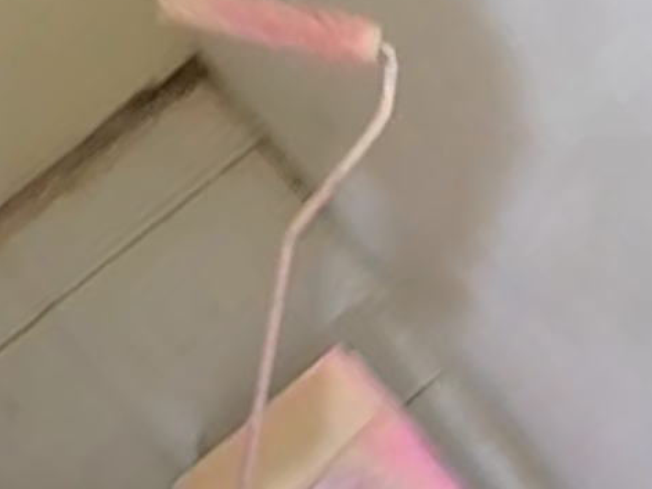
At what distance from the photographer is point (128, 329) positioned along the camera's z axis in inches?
53.11

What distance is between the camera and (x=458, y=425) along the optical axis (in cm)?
130.6

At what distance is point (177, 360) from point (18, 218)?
0.969 feet

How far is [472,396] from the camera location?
4.280 feet

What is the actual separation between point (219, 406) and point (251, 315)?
5.16 inches

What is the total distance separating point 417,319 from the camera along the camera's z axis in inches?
52.15

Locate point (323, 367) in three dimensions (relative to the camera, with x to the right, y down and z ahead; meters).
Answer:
(-0.004, 0.158, 1.267)

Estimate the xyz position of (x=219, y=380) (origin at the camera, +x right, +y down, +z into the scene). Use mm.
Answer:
(-145, 185, 1340)

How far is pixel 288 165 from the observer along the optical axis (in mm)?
1350

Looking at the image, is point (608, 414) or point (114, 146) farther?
point (114, 146)

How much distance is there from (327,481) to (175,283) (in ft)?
1.109

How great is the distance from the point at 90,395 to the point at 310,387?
309 millimetres

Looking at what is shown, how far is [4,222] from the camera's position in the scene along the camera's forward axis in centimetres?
136.3

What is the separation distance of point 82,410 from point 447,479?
1.638 feet

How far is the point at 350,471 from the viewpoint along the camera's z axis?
1.288 meters

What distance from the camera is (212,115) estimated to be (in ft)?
4.511

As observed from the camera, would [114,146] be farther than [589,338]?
Yes

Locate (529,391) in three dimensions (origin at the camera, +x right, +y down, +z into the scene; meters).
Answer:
(0.263, 0.190, 1.287)

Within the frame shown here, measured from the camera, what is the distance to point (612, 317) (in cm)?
125.4

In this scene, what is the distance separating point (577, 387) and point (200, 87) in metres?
0.653
